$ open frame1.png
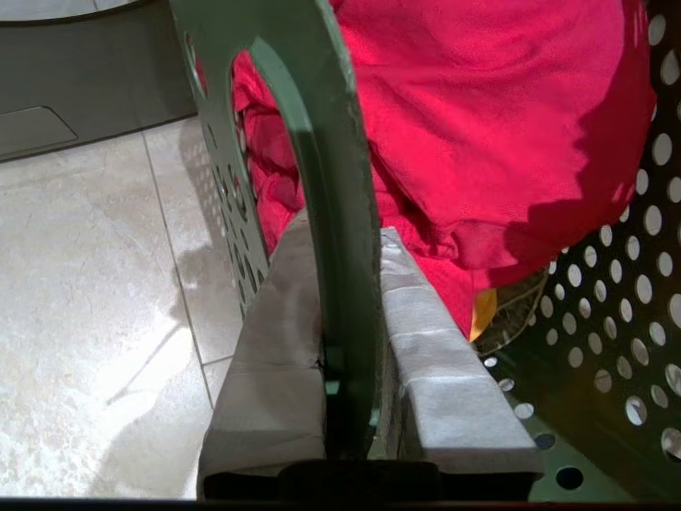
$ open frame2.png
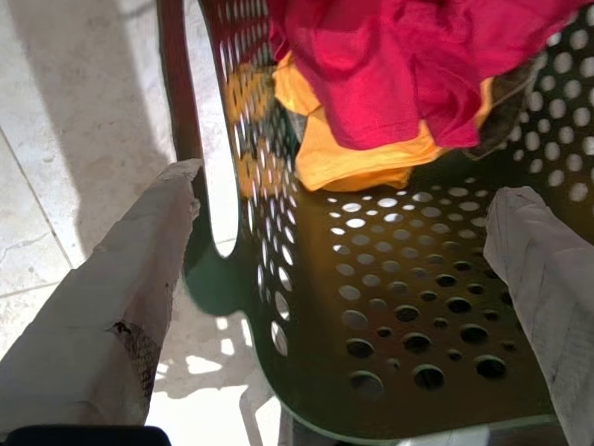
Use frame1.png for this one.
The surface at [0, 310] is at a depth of sixty-seven centimetres.
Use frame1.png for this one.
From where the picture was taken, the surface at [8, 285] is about sixty-seven centimetres away.
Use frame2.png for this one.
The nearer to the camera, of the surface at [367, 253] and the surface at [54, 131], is the surface at [367, 253].
